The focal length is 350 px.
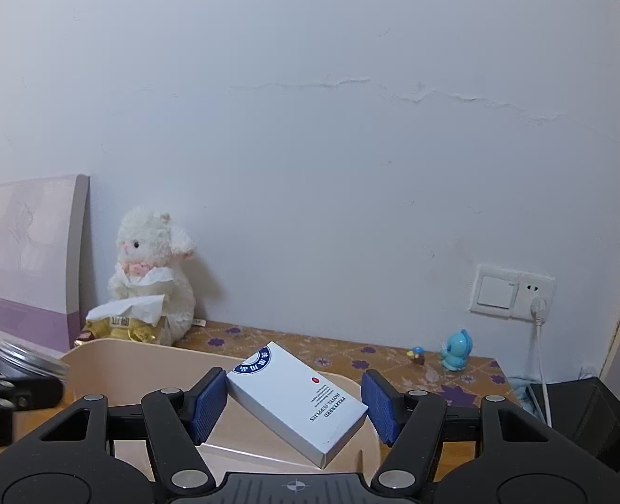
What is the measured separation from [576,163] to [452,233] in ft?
0.963

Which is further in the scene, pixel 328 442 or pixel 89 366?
pixel 89 366

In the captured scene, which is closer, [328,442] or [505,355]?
[328,442]

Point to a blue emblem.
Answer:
(254,363)

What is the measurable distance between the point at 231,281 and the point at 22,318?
0.536 m

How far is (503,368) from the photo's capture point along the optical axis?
0.587 m

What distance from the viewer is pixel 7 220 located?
62.1 centimetres

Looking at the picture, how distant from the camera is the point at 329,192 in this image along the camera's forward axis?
1.895 ft

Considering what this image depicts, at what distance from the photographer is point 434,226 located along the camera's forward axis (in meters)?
0.562

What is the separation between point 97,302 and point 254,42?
63.0 cm

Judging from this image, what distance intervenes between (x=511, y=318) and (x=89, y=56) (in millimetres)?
1018

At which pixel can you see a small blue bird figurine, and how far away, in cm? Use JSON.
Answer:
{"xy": [455, 350], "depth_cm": 52.7}

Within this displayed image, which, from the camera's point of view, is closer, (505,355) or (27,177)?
(505,355)

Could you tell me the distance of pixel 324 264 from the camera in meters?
0.602

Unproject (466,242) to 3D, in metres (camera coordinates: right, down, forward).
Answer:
(0.264, -0.021, 0.559)

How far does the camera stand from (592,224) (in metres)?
0.509

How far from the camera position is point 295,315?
62.8 centimetres

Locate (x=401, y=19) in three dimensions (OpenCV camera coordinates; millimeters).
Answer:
(159, -405, 498)

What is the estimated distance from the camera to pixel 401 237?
0.574 m
